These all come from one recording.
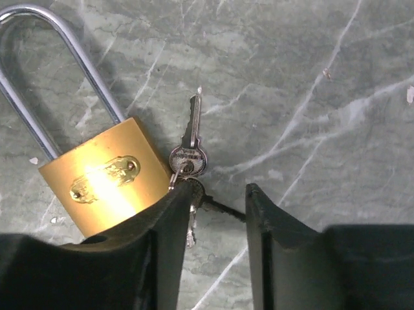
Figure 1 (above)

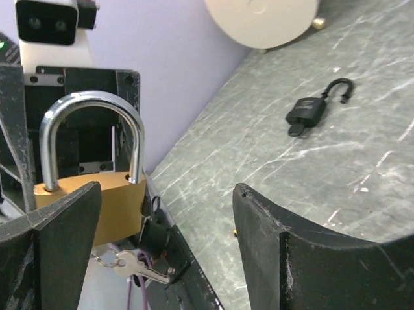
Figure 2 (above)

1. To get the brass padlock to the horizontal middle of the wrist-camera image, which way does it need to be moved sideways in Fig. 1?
Right
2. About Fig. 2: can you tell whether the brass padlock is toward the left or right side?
Left
